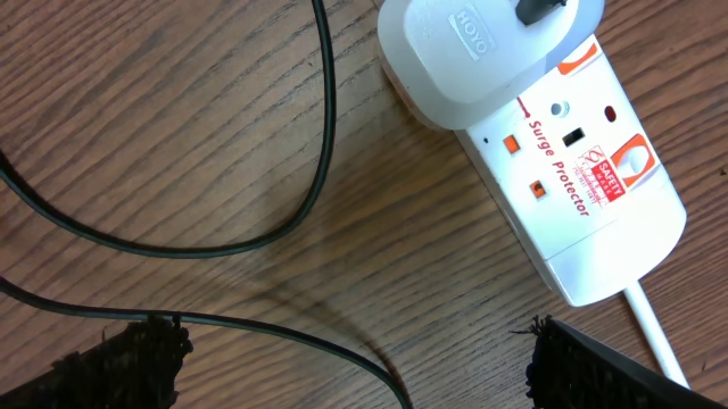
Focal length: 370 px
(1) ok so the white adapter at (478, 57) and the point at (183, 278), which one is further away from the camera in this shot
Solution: The point at (183, 278), I'd say.
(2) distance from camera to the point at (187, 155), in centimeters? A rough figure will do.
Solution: Estimated at 18 cm.
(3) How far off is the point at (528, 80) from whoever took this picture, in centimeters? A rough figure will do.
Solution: 12 cm, roughly.
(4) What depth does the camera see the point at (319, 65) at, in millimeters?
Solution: It's roughly 168 mm from the lens.
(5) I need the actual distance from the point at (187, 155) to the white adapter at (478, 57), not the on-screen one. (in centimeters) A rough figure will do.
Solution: They're about 14 cm apart.
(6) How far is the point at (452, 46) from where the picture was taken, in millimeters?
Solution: Around 110 mm.
